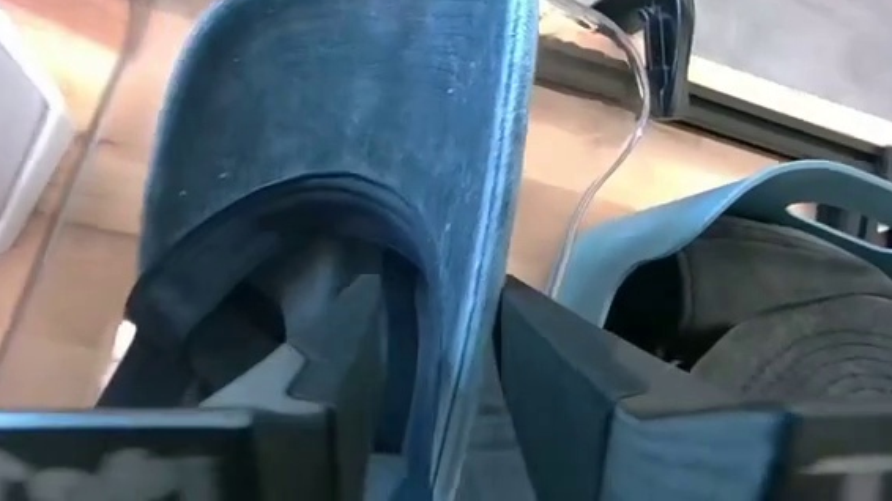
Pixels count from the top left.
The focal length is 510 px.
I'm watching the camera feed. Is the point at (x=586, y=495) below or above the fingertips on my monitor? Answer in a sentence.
In the photo, the point at (x=586, y=495) is below the fingertips.
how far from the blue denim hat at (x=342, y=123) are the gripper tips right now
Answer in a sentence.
Right now, the blue denim hat at (x=342, y=123) is 0.060 meters from the gripper tips.
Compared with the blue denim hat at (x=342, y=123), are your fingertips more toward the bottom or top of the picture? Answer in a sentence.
The fingertips are closer to the bottom edge than the blue denim hat at (x=342, y=123).
